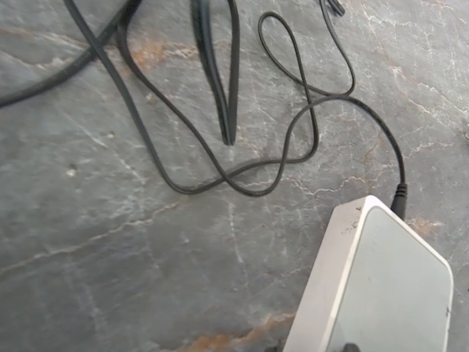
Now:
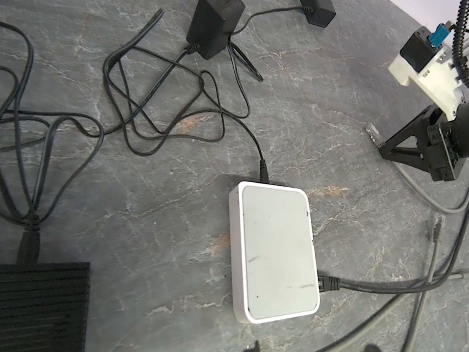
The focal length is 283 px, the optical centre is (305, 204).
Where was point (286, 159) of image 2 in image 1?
[347, 162]
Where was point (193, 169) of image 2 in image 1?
[137, 167]
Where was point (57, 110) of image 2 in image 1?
out of view
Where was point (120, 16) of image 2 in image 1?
out of view
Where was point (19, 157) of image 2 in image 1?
out of view
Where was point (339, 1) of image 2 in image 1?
out of view
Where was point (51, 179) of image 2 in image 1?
out of view
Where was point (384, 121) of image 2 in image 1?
out of view
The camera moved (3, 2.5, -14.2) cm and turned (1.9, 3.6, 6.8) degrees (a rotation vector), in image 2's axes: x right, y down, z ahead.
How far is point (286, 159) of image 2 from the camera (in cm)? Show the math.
Same point in image 1: (347, 162)
Lens distortion: small
Without the rotation = (347, 162) rotated by (-1.9, -3.6, -6.8) degrees = (324, 168)
Disparity in x = 324 - 286 = 38 px
Pixels from centre = 324 - 305 = 19 px
Depth = (focal length * move right - pixels from centre * move ahead) / disparity = (283 * 3 - 19 * (-14.2)) / 38 = (849 - (-269.8)) / 38 = 1118.8 / 38 = 29.4 cm
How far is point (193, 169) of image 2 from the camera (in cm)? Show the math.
Same point in image 1: (137, 167)
Lens distortion: small
Without the rotation = (137, 167) rotated by (-1.9, -3.6, -6.8) degrees = (110, 197)
Disparity in x = 110 - 193 = -83 px
Pixels from centre = 110 - 305 = -195 px
Depth = (focal length * move right - pixels from centre * move ahead) / disparity = (283 * 3 - (-195) * (-14.2)) / (-83) = (849 - 2769) / (-83) = -1920 / (-83) = 23.1 cm
